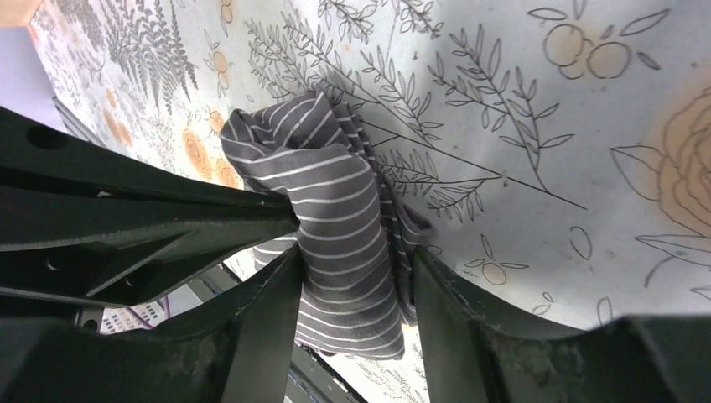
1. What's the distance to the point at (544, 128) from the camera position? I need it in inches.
Around 3.9 inches
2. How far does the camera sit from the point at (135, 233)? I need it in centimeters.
Around 11.2 centimeters
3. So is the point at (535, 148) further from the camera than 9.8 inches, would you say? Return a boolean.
False
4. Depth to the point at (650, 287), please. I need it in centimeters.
Around 9.7 centimeters
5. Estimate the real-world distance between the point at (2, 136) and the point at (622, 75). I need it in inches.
Around 6.3 inches
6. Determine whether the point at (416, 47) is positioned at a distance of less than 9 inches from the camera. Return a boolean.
True
